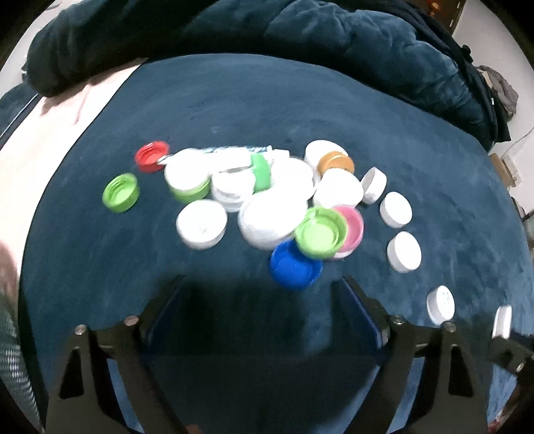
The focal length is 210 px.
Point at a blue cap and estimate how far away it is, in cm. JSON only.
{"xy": [295, 265], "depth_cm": 11.9}
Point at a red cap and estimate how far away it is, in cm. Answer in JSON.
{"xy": [152, 156], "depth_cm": 14.7}
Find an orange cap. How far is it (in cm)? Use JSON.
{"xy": [334, 162], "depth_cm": 14.6}
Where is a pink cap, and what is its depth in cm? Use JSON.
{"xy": [352, 227], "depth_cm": 12.3}
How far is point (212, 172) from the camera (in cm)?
12.7
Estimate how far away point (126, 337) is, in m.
0.054
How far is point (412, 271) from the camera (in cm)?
13.4
